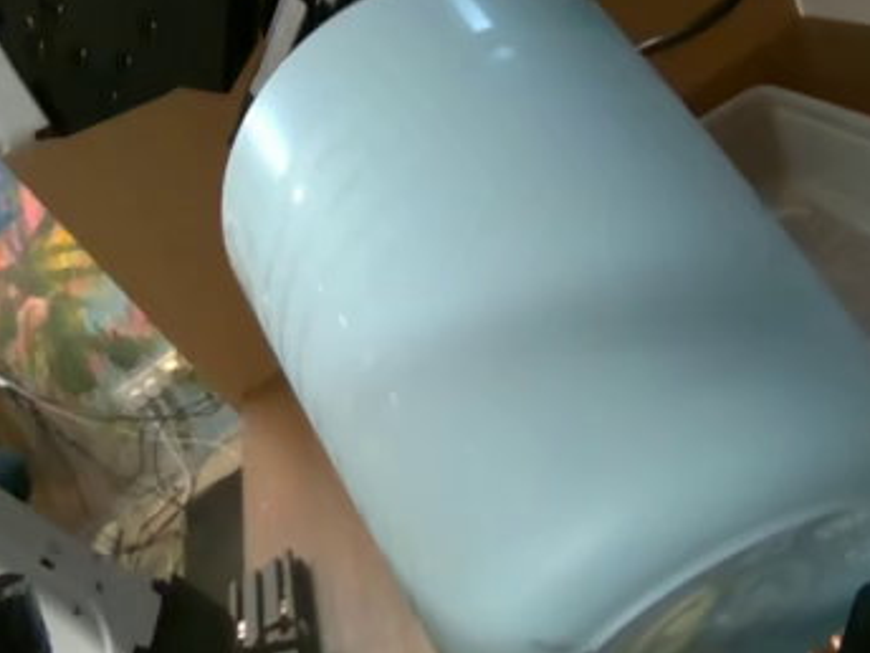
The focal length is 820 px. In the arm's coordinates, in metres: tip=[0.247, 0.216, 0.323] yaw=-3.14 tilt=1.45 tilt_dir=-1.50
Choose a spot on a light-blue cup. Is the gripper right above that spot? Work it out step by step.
Light-blue cup: pixel (633, 446)
Going straight down, the gripper lands at: (431, 621)
Gap right in the picture: about 0.031 m
Gap up in the picture: about -0.004 m
Picture right, in the arm's axes = (cos(yaw), sin(yaw)) = (cos(-3.14), sin(-3.14)) = (-1.000, -0.002)
Picture up, in the arm's axes = (-sin(yaw), cos(yaw)) = (0.002, -1.000)
Move = gap right * picture right + gap up * picture up = 0.031 * (-1.000, -0.002) + (-0.004) * (0.002, -1.000) = (-0.031, 0.004) m
New position = tip + move = (0.247, 0.216) + (-0.031, 0.004) = (0.216, 0.220) m
Length of the move = sqrt((-0.031)^2 + 0.004^2) = 0.031 m
Lined up (within 0.02 m)? 0.031 >= 0.02, so no
